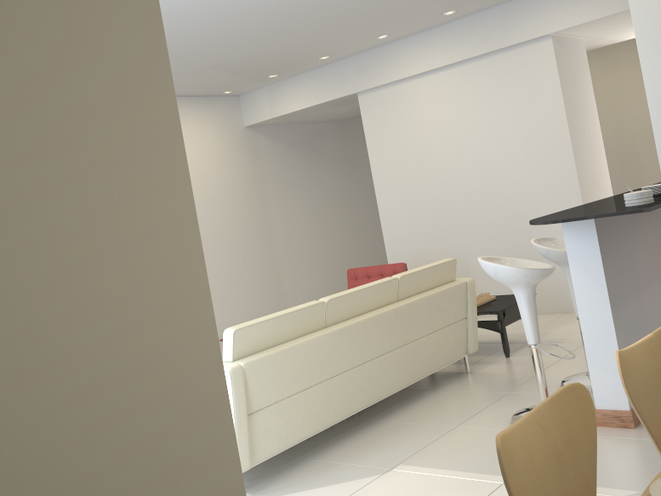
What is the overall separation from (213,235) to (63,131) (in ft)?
25.8

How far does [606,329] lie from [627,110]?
275 inches

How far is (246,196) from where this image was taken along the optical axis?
10039mm

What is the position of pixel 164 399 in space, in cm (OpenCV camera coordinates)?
(-41, 37, 190)

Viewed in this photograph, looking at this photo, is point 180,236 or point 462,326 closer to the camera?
point 180,236

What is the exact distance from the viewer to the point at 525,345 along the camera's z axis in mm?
6600

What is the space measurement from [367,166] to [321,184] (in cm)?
119

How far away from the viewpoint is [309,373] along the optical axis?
453 cm

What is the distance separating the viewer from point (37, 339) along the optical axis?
5.48ft

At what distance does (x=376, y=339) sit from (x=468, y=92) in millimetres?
3898

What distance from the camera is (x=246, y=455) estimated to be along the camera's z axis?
13.6 ft

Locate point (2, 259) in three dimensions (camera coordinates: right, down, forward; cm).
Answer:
(-71, 2, 162)

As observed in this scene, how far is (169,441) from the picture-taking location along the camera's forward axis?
1904 millimetres

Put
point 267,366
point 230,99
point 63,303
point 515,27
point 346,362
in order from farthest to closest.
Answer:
point 230,99, point 515,27, point 346,362, point 267,366, point 63,303

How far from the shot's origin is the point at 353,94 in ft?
29.2

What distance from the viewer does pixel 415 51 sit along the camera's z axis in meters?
8.20

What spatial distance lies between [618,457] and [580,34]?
5.04 metres

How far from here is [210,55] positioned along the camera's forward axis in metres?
7.46

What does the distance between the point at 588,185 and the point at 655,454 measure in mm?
4184

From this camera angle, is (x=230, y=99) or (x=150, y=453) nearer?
(x=150, y=453)

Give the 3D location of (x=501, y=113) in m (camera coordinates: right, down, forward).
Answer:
(1.78, -1.40, 7.75)

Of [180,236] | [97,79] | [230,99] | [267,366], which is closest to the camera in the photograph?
[97,79]

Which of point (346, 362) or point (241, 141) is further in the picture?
point (241, 141)
